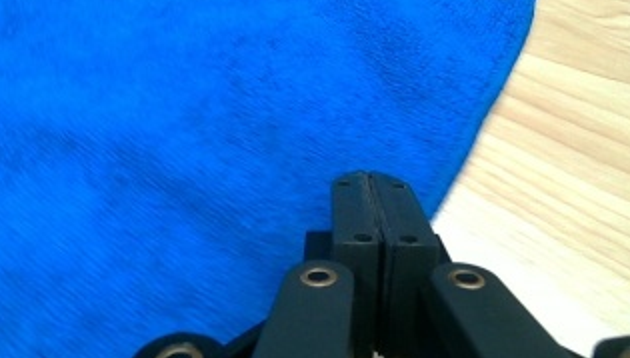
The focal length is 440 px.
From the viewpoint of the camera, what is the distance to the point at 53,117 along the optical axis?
0.129 metres

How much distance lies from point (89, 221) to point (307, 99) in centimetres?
7.1

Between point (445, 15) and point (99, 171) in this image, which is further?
point (445, 15)

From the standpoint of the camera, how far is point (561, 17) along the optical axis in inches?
6.43

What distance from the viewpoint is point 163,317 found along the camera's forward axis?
0.314 feet

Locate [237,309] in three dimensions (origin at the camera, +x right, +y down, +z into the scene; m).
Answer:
(-0.017, 0.029, 0.096)

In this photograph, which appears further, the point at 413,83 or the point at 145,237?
the point at 413,83

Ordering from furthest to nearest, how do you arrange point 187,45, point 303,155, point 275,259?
1. point 187,45
2. point 303,155
3. point 275,259

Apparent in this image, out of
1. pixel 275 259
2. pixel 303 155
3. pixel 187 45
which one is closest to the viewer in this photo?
pixel 275 259

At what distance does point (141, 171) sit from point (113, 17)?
8.3cm

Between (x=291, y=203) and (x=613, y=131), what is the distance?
10.7 centimetres

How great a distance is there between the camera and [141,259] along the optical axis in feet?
0.340

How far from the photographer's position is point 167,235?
0.108m

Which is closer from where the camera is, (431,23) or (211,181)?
(211,181)

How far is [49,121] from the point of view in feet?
0.419

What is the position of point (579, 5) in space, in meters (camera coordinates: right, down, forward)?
(0.103, -0.068, 0.167)

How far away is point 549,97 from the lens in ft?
0.470

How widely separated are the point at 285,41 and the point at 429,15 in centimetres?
5.4

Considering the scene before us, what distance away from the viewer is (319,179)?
11.9 cm

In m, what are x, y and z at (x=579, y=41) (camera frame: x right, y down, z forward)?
(0.097, -0.051, 0.157)

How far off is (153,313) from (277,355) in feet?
0.168

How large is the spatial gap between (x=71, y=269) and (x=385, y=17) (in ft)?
0.421

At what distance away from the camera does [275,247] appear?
10.5cm
